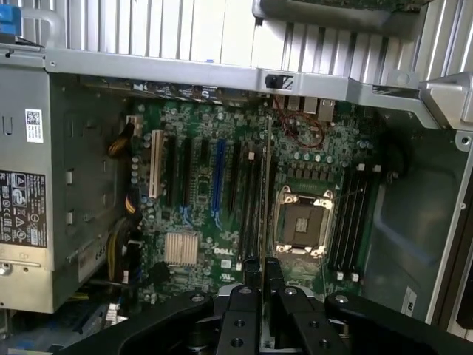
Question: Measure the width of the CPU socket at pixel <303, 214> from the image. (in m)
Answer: 0.073 meters.

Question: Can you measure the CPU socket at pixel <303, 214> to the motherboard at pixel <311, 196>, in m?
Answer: 0.028 meters.

